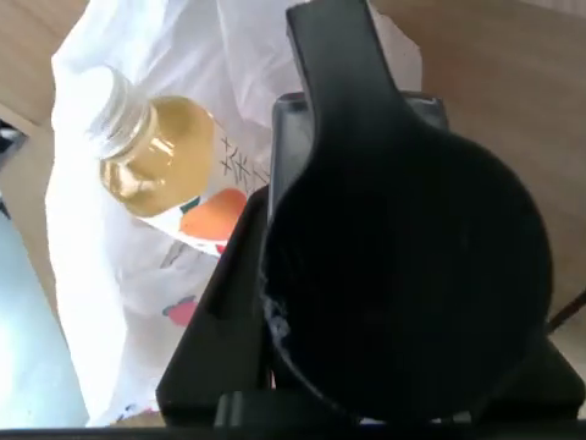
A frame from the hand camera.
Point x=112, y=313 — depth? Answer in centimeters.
About 25.9 cm
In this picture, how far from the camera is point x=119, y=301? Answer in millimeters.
About 264 mm
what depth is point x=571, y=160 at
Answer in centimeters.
About 24.7 cm
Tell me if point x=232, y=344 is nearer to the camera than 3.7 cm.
No
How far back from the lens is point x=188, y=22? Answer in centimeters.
About 27.1 cm
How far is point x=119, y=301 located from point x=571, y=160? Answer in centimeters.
About 30.5 cm
